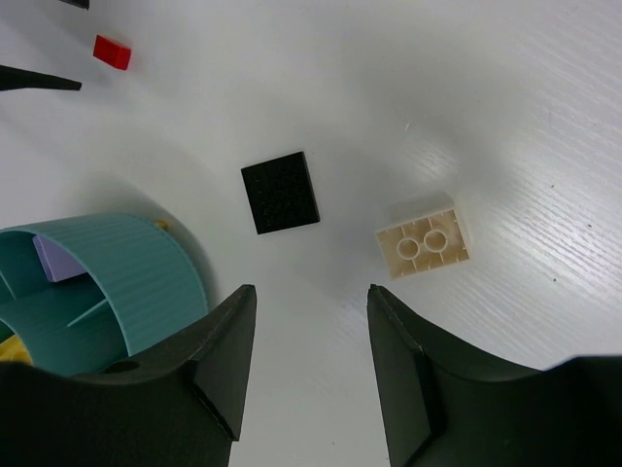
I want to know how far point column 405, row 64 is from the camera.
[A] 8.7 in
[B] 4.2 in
[A] 8.7 in
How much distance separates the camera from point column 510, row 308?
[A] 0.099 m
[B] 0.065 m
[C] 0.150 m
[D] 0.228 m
[D] 0.228 m
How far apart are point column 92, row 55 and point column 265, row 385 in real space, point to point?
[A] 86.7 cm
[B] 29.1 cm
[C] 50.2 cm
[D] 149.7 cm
[B] 29.1 cm
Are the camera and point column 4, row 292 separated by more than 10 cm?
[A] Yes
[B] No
[A] Yes
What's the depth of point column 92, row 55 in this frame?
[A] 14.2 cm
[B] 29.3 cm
[B] 29.3 cm
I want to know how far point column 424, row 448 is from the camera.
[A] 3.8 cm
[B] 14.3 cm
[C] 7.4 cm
[C] 7.4 cm
